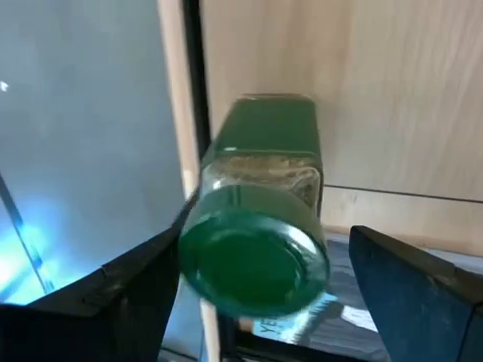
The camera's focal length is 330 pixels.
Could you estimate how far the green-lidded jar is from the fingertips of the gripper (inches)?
1.3
